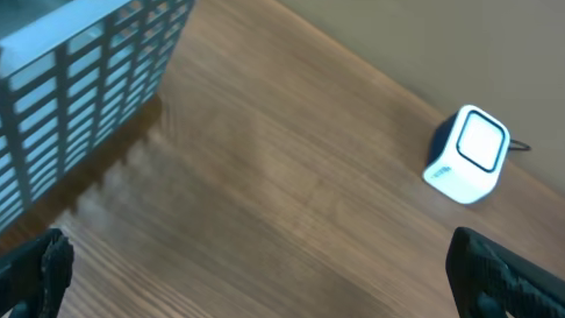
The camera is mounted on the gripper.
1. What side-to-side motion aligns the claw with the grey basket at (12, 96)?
12.5 cm to the left
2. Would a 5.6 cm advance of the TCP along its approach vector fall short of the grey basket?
Yes
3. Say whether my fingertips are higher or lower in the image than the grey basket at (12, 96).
Lower
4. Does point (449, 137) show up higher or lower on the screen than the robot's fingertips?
Higher
